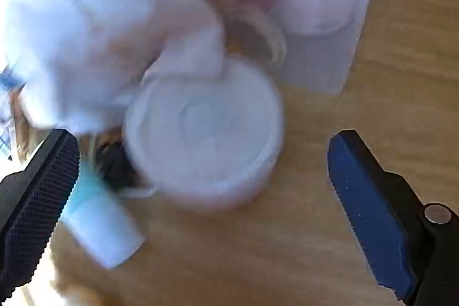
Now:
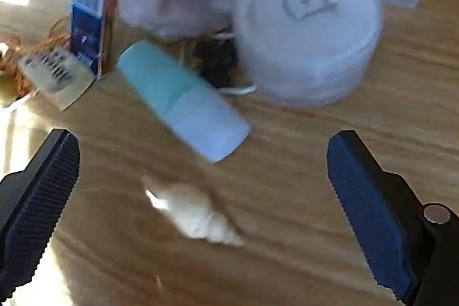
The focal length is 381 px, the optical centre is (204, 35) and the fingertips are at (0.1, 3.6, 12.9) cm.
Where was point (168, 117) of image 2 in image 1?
[70, 221]
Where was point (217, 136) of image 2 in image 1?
[113, 243]
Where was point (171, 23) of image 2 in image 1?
[74, 124]
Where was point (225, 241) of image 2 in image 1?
out of view
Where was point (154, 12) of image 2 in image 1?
[54, 117]
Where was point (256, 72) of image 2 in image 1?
[154, 180]
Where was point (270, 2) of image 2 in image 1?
[166, 112]
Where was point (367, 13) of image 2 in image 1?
[266, 127]
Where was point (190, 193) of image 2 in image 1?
[86, 296]
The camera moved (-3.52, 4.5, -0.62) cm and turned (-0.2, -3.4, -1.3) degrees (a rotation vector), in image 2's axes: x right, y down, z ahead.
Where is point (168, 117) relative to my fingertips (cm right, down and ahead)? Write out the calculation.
Same point in image 1: (70, 221)
Lens distortion: too large to triangulate
Estimated depth ≈ 15.0 cm
Right of the camera = (x − centre x) × depth ÷ focal length = (168 − 204) × 15.0 ÷ 381 = -1.4 cm
Down from the camera = (y − centre y) × depth ÷ focal length = (117 − 35) × 15.0 ÷ 381 = 3.2 cm
From the fingertips = (right, down, depth) − fingertips = (-1.4, 3.2, 15.0) − (0.1, 3.6, 12.9) = (-1.5, -0.4, 2.1) cm
Is that point where the fingertips would close? no
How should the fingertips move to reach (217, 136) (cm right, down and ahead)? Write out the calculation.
Same point in image 1: (113, 243)
Lens distortion: too large to triangulate
Estimated depth ≈ 13.8 cm
Right of the camera = (x − centre x) × depth ÷ focal length = (217 − 204) × 13.8 ÷ 381 = 0.5 cm
Down from the camera = (y − centre y) × depth ÷ focal length = (136 − 35) × 13.8 ÷ 381 = 3.7 cm
From the fingertips = (right, down, depth) − fingertips = (0.5, 3.7, 13.8) − (0.1, 3.6, 12.9) = (0.4, 0.1, 0.9) cm
Is that point where the fingertips would close? maybe
